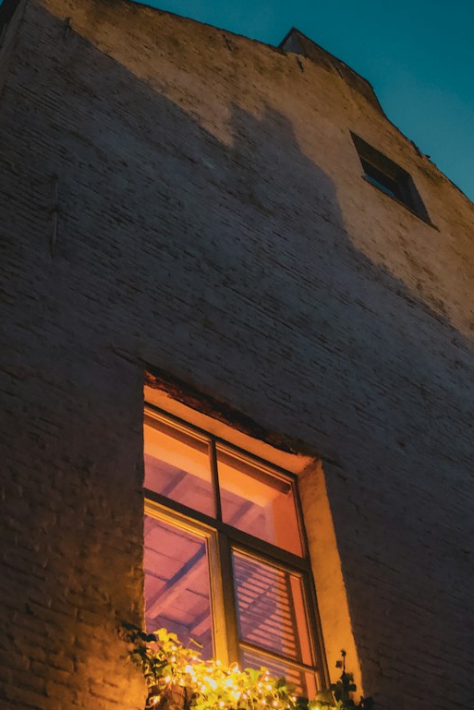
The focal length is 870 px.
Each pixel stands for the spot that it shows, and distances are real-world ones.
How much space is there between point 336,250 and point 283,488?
11.0 feet

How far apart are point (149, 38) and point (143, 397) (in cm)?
519

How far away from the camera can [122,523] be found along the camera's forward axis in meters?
4.63

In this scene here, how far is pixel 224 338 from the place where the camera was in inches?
258

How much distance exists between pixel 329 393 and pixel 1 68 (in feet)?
12.7

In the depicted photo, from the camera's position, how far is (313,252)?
8.55 metres

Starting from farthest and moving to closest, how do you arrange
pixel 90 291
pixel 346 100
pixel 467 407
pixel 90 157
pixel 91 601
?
pixel 346 100
pixel 467 407
pixel 90 157
pixel 90 291
pixel 91 601

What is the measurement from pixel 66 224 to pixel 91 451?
6.62 feet

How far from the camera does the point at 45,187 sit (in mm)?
6336

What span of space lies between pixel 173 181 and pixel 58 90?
1187 mm

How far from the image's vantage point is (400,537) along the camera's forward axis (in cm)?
626

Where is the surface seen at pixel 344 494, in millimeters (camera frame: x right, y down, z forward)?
(771, 1006, 6207)

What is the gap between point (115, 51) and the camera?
864 centimetres

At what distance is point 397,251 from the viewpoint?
10001mm

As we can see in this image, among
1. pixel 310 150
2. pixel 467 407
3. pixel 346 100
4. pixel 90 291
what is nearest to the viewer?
pixel 90 291

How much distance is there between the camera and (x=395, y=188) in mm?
12068

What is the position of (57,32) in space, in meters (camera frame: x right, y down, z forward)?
(-1.62, -2.89, 8.15)

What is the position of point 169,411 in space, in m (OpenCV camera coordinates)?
(-0.46, 0.39, 5.89)

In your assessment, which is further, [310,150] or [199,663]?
[310,150]

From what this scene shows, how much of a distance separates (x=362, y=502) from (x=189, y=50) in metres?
5.81

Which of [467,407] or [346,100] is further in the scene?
[346,100]

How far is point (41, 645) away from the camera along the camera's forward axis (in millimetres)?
3836

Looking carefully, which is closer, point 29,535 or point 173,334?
point 29,535
